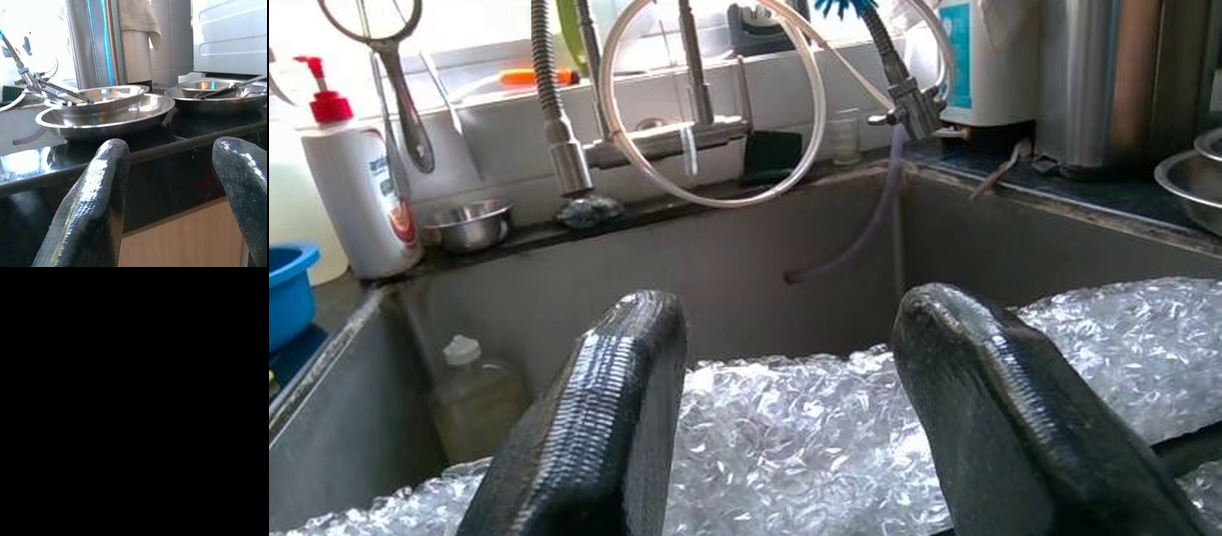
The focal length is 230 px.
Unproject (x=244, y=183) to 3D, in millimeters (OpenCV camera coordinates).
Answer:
(37, 17, 71)

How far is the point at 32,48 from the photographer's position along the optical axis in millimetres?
703

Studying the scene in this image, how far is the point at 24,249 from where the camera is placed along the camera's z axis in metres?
0.242

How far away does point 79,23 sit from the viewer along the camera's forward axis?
45.8cm

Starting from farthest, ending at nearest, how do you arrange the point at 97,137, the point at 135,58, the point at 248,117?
the point at 135,58, the point at 248,117, the point at 97,137

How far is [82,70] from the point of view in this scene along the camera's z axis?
495 millimetres

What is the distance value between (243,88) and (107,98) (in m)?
0.226

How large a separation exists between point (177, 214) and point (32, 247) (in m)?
0.187

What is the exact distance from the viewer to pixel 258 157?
7.0cm

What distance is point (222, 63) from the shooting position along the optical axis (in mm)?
580

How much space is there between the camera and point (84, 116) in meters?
0.287

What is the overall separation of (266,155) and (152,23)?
63.9 centimetres

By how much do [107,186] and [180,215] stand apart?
29.0 centimetres

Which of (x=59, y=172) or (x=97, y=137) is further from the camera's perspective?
(x=97, y=137)

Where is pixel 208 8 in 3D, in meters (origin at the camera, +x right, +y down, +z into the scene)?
(0.210, -0.349, 0.593)

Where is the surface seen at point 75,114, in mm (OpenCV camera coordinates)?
(-73, -25, 287)

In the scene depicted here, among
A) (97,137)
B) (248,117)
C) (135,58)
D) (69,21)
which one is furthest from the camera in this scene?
(135,58)

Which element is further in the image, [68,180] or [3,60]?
[3,60]

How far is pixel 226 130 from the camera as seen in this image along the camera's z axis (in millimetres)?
289

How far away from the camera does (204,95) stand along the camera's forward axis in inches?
13.18

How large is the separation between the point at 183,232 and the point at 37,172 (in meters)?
0.238

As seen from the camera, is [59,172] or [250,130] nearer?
[59,172]

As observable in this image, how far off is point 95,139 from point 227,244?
12.39 inches
